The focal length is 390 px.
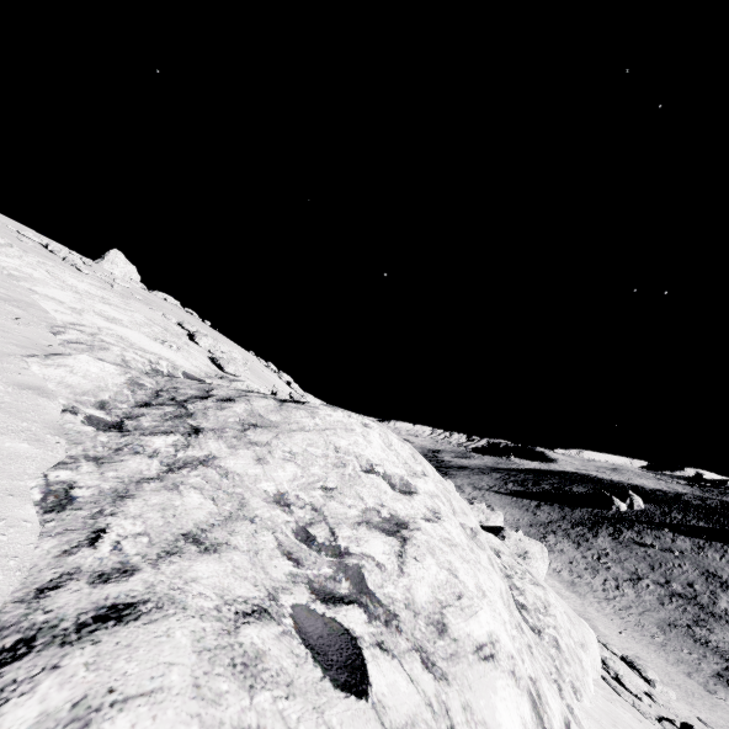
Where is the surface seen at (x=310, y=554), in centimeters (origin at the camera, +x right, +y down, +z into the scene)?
(-68, 238, 487)

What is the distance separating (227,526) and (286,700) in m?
2.00

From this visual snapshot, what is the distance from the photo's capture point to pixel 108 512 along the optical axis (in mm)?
3864

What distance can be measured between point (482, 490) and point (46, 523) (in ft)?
234

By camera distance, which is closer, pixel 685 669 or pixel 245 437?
pixel 245 437

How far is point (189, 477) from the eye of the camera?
4.93 metres

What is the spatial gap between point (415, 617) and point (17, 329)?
8.80 metres

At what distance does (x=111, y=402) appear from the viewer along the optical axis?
6.42m

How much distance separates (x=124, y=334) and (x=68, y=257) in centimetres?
1157

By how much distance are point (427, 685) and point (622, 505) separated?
2693 inches

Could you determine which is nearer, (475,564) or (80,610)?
(80,610)

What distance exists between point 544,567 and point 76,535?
1873cm

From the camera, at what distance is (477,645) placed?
4.92m

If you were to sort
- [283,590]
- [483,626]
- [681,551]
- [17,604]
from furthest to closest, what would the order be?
[681,551] → [483,626] → [283,590] → [17,604]

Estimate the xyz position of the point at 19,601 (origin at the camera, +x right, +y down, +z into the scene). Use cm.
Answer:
(-252, 173, 279)

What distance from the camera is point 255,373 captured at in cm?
1925

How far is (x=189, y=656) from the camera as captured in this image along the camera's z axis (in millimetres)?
2733

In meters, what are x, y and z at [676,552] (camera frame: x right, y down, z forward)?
(35.77, 21.66, 45.86)

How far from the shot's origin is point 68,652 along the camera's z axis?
2.50 meters

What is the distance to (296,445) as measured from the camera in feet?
21.7

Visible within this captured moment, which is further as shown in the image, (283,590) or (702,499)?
(702,499)

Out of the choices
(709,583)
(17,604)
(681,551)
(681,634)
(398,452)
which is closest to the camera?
(17,604)

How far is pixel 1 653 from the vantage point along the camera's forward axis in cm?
245
